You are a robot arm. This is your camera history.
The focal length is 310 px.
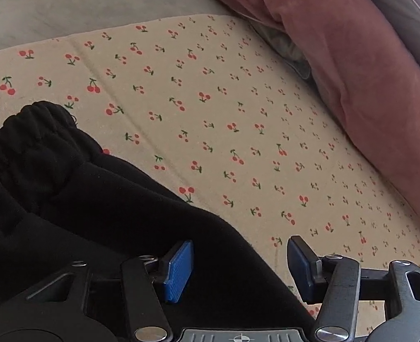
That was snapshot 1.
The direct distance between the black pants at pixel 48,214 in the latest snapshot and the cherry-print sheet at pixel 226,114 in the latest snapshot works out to 0.24 m.
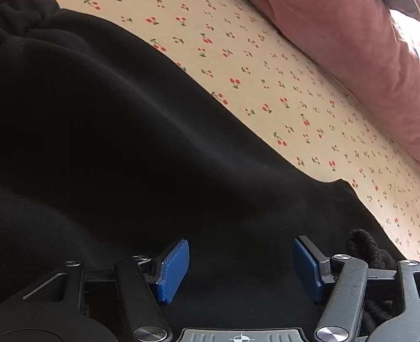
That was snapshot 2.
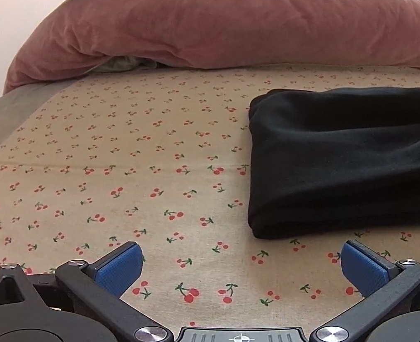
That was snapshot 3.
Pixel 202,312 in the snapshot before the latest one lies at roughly 0.15 m from the camera.
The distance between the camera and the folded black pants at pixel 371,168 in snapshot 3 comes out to 0.24 m.
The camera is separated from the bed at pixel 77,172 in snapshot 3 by 0.35 m.
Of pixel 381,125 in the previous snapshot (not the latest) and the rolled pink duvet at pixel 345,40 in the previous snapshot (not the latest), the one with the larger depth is pixel 381,125 in the previous snapshot (not the latest).
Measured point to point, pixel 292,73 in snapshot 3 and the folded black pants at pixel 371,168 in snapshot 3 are 0.37 m apart.
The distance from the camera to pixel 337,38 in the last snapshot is 0.52 m.
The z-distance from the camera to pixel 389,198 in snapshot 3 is 0.21 m.
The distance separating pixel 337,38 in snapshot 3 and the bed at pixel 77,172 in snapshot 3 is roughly 0.51 m.
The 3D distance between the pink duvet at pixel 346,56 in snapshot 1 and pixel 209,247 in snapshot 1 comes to 0.42 m.
